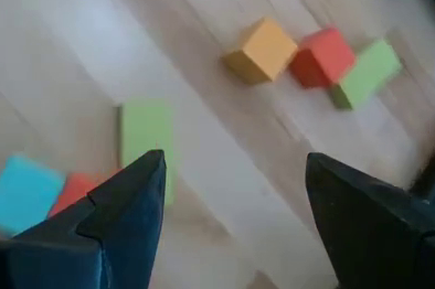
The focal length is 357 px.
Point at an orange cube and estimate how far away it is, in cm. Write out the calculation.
Position in the image: (263, 50)
Opposite edges: (238, 77), (284, 31)
Span in pixels = √((284 − 238)² + (77 − 31)²) = 65 px
True span ≈ 4.3 cm
Depth = focal length × true span / span in pixels = 357 × 4.3 / 65 = 23.6 cm
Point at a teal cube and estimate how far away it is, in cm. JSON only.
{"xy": [15, 193], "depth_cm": 17.1}
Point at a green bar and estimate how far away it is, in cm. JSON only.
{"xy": [145, 138], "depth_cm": 21.6}
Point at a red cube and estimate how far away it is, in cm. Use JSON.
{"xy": [321, 57], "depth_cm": 23.4}
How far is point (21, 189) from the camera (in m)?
0.171
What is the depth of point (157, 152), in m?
0.105
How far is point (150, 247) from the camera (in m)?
0.087
